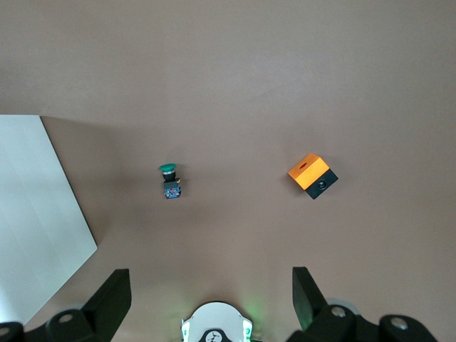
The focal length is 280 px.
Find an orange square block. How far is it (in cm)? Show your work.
Position in the image: (312, 167)
Endpoints: (296, 181), (321, 158)
Span in the image = √((321 - 296)² + (181 - 158)²) = 34 px
Physical span ≈ 7.2 cm
Distance = focal length · physical span / span in the image = 280 · 7.2 / 34 = 59.3 cm
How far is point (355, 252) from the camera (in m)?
0.712
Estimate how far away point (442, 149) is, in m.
0.659
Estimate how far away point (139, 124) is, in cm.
64.6
